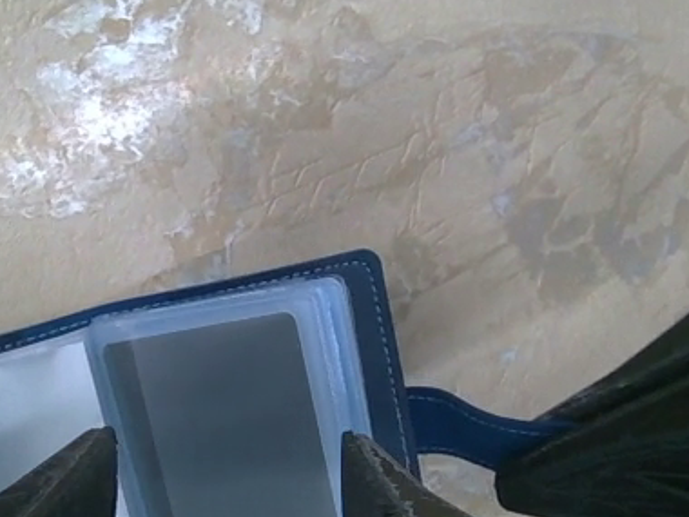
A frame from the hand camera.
viewer distance to pixel (x=55, y=209):
7.3 inches
more remote of pixel (x=15, y=214) and pixel (x=289, y=207):
pixel (x=289, y=207)
more distant: pixel (x=321, y=171) or pixel (x=597, y=291):
pixel (x=597, y=291)
depth reading for pixel (x=17, y=167):
7.1 inches
lens-to-pixel (x=495, y=439) distance:
7.2 inches
